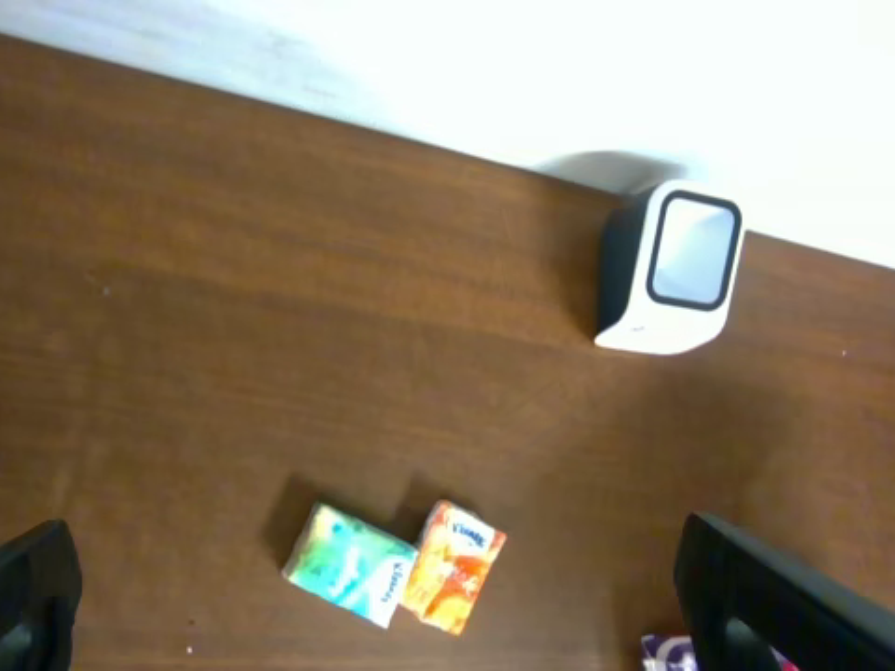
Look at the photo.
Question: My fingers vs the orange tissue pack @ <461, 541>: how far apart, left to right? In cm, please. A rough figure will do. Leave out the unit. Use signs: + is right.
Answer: +5

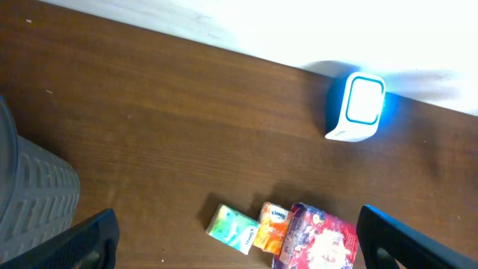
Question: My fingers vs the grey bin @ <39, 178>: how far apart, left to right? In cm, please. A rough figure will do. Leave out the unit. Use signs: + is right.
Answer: -18

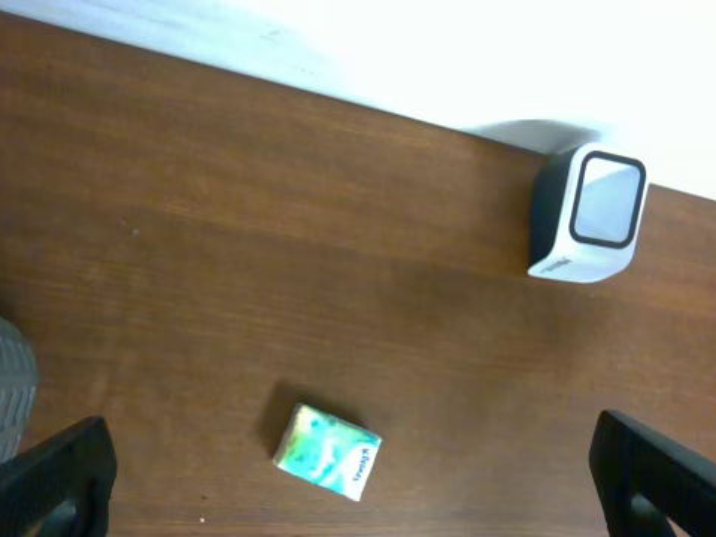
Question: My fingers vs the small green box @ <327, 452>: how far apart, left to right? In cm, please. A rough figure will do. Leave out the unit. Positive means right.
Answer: -2

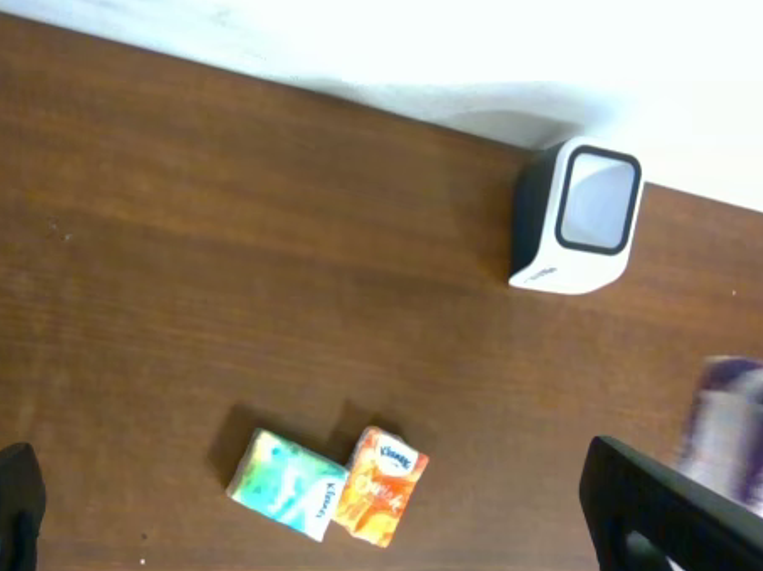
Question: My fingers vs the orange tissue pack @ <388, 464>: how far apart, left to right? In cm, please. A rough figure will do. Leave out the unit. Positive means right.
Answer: +5

